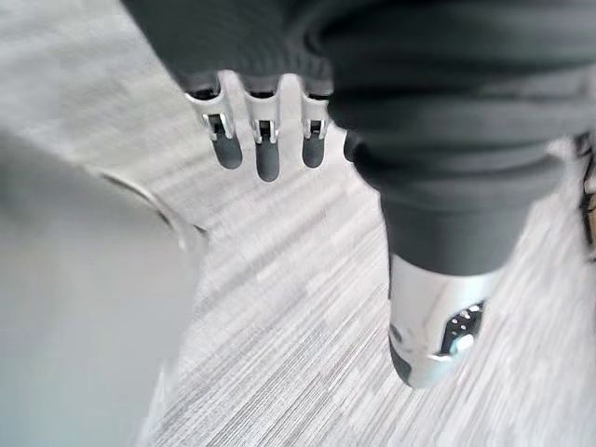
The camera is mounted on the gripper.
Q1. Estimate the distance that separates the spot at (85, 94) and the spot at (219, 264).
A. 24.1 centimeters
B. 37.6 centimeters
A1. B

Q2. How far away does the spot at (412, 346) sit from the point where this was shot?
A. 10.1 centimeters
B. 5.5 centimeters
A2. A

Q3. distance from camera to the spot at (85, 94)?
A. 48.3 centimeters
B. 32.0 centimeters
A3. A

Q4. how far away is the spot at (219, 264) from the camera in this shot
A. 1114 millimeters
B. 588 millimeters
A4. B

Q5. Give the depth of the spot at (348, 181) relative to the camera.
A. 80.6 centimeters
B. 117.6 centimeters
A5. A

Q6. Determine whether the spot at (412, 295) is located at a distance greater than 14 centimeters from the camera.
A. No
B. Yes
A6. A

